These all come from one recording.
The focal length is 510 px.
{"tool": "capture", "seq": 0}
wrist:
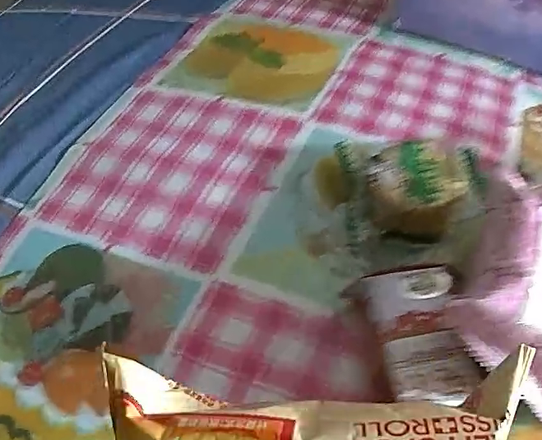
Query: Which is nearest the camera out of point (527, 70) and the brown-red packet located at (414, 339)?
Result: the brown-red packet located at (414, 339)
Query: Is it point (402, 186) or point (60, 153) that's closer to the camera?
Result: point (402, 186)
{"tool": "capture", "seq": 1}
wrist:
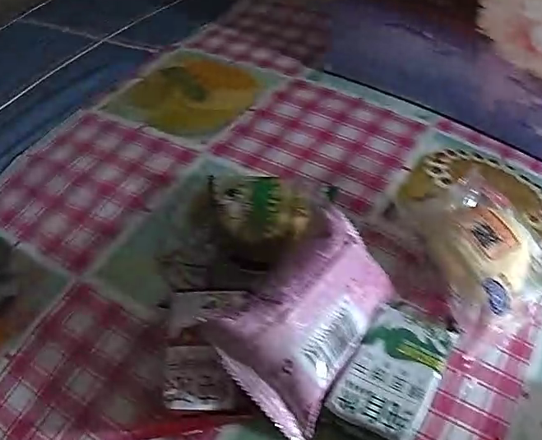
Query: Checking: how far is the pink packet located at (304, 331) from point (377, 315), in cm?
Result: 4.7cm
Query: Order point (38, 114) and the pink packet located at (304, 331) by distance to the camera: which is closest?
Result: the pink packet located at (304, 331)
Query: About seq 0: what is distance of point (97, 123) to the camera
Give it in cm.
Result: 32.9cm
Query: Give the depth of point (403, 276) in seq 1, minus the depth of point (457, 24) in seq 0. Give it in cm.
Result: -8.6cm
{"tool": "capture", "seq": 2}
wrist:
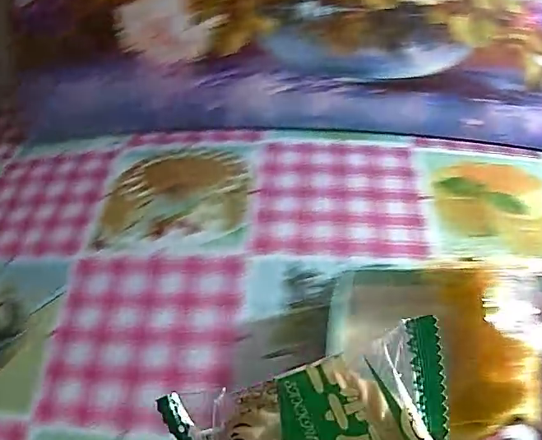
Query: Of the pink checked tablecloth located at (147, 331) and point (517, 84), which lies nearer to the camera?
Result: the pink checked tablecloth located at (147, 331)
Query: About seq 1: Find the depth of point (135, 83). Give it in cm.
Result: 42.7cm
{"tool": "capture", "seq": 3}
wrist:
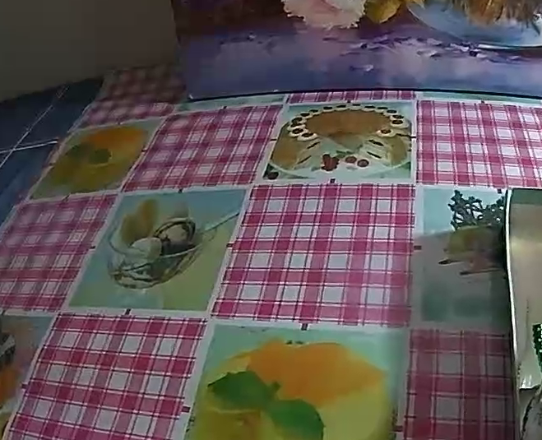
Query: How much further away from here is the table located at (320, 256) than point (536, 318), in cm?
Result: 7.4cm
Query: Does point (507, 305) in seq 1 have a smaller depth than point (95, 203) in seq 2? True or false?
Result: true
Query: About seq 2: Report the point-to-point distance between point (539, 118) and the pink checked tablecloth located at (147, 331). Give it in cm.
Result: 36.1cm
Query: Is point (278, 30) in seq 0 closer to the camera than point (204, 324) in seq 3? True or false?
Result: false
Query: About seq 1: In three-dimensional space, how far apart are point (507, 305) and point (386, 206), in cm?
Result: 11.3cm
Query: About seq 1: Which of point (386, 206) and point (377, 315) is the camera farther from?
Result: point (386, 206)
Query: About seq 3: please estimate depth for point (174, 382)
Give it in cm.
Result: 28.2cm
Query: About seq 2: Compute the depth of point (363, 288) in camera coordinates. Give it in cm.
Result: 28.9cm
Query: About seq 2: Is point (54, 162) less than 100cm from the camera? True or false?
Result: true
